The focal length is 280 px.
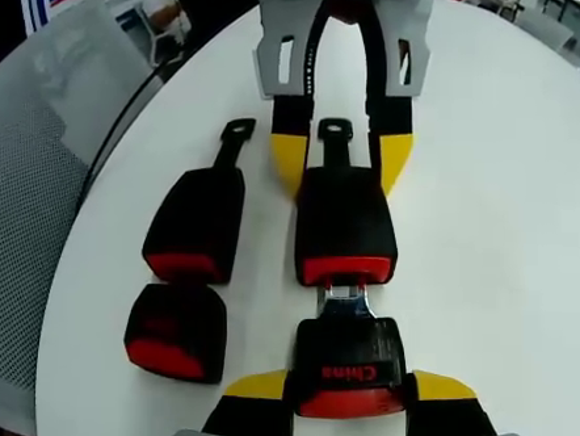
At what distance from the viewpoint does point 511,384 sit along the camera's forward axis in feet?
0.34

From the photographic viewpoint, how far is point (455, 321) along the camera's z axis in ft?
0.44

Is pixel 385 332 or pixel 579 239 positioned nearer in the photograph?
pixel 385 332

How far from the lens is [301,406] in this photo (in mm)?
98

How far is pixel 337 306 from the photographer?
134mm

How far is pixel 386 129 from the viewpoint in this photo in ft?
0.50

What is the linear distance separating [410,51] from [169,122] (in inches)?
9.72

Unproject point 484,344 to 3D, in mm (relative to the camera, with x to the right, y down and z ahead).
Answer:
(111, 74, 121)

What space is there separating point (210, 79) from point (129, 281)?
27.5cm

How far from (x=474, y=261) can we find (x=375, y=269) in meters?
0.08

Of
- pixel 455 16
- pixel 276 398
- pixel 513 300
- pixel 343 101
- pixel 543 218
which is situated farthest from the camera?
pixel 455 16

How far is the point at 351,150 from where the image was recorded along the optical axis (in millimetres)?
217

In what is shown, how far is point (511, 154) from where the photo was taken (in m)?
0.21

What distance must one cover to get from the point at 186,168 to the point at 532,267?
28.6 centimetres

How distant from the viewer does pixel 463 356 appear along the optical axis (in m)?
0.12

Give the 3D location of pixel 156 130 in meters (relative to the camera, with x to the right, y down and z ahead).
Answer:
(-0.148, -0.095, 0.269)

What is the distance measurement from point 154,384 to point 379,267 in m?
0.15

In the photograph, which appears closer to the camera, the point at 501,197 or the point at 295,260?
the point at 295,260

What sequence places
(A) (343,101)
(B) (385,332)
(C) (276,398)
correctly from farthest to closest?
(A) (343,101)
(B) (385,332)
(C) (276,398)

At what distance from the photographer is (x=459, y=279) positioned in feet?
0.48

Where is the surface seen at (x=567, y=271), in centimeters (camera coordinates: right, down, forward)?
(21.7, 3.9, 13.5)

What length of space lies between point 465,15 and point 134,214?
108.0cm
